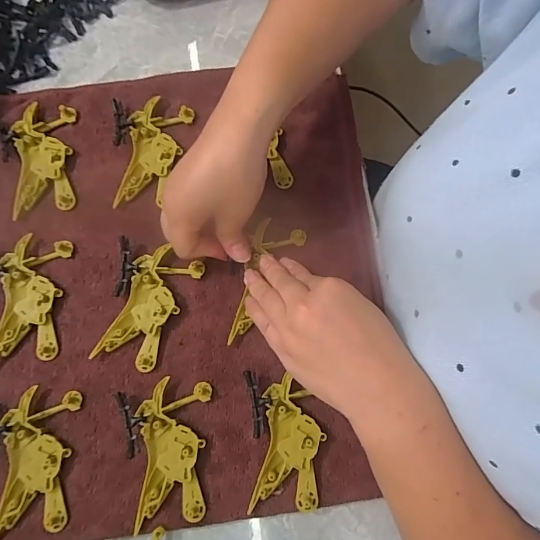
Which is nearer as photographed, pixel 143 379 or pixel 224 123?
pixel 224 123

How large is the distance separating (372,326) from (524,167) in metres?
0.12

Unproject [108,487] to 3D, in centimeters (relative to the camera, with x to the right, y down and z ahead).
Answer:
(-12.0, 16.4, 29.5)

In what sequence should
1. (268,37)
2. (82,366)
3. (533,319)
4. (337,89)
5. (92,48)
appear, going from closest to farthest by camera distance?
(533,319), (268,37), (82,366), (337,89), (92,48)

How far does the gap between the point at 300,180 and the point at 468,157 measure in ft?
0.52

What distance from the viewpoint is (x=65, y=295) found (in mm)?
337

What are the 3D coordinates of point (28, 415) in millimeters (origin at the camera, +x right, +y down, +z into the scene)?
(-182, 112, 305)

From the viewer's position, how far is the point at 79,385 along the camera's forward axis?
317 mm

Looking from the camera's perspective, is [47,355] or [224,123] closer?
[224,123]

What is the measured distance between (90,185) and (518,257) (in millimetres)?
340

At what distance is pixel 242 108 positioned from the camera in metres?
0.26

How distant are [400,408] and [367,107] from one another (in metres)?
0.62

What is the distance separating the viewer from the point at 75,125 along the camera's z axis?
379 mm

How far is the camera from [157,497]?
11.25 inches

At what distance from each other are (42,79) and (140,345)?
279 mm

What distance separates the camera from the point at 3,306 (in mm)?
333

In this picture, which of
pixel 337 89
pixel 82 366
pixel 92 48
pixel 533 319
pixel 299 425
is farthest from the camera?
pixel 92 48

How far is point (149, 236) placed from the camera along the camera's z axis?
0.35 meters

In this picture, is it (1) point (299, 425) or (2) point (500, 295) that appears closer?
(2) point (500, 295)

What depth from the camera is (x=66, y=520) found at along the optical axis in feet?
0.95

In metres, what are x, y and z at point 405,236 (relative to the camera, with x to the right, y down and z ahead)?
(0.092, -0.022, 0.262)

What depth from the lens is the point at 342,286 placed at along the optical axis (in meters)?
0.26

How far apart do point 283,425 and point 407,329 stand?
4.75 inches
